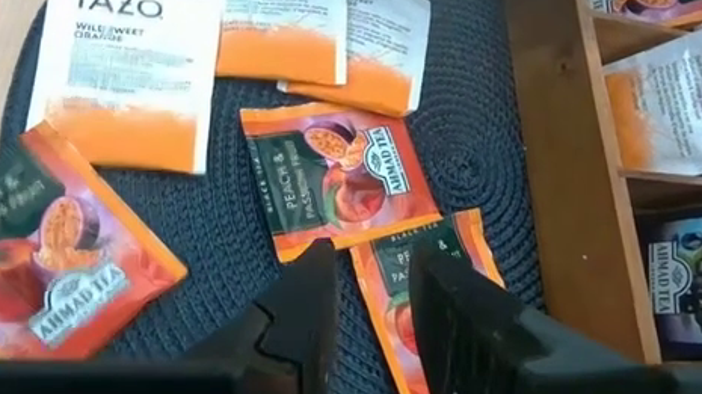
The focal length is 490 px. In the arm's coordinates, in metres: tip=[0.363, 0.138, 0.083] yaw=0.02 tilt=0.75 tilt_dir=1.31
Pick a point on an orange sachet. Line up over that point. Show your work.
Orange sachet: pixel (26, 255)
Spot straight below the gripper: (297, 310)
Error right in the picture ≈ -0.095 m
Error up in the picture ≈ 0.014 m
Picture right, in the arm's axes = (cos(yaw), sin(yaw)) = (cos(0.02), sin(0.02)) = (1.000, 0.020)
Picture up, in the arm's axes = (-sin(yaw), cos(yaw)) = (-0.020, 1.000)
Move = error right × picture right + error up × picture up = -0.095 × (1.000, 0.020) + 0.014 × (-0.020, 1.000) = (-0.095, 0.012) m
New position = tip + move = (0.363, 0.138) + (-0.095, 0.012) = (0.268, 0.150) m
Distance to move = √((-0.095)² + 0.012²) = 0.096 m
Lined up already (within 0.02 m)? 0.096 ≥ 0.02, so no
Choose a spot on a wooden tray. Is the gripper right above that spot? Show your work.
Wooden tray: pixel (566, 38)
Spot straight below the gripper: (297, 310)
Error right in the picture ≈ 0.116 m
Error up in the picture ≈ 0.123 m
Picture right, in the arm's axes = (cos(yaw), sin(yaw)) = (cos(0.02), sin(0.02)) = (1.000, 0.020)
Picture up, in the arm's axes = (-sin(yaw), cos(yaw)) = (-0.020, 1.000)
Move = error right × picture right + error up × picture up = 0.116 × (1.000, 0.020) + 0.123 × (-0.020, 1.000) = (0.114, 0.125) m
New position = tip + move = (0.363, 0.138) + (0.114, 0.125) = (0.477, 0.263) m
Distance to move = √(0.114² + 0.125²) = 0.169 m
Lined up (within 0.02 m)? 0.169 ≥ 0.02, so no
